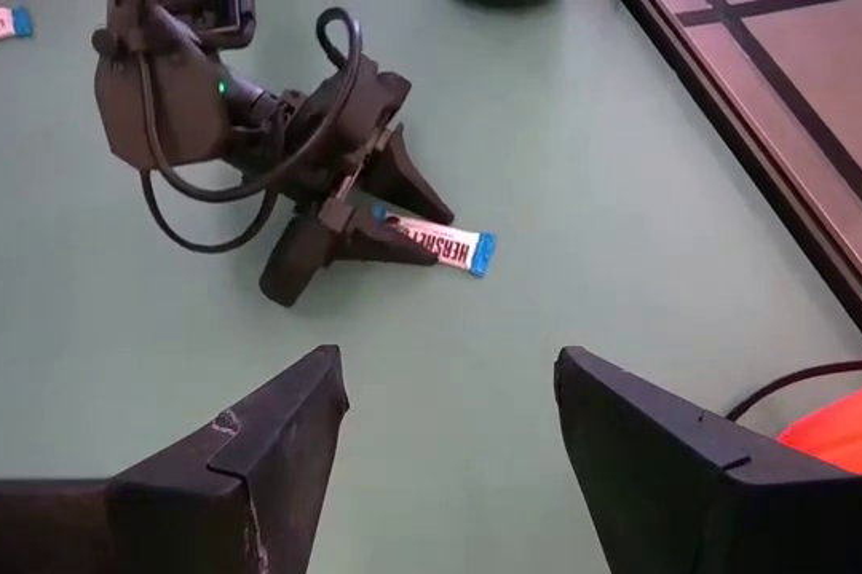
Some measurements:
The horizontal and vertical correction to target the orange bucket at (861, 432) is 0.215m right and 0.103m down.
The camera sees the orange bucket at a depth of 0.258m.
